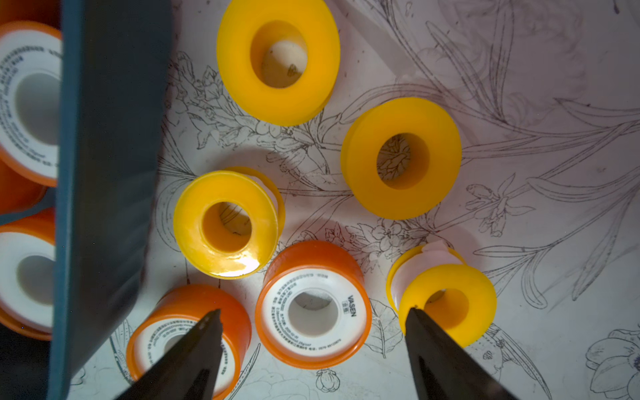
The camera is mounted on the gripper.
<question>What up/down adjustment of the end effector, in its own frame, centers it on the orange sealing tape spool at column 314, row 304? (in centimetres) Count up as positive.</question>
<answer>-3.8</answer>
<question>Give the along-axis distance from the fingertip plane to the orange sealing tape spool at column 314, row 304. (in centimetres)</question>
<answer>4.1</answer>
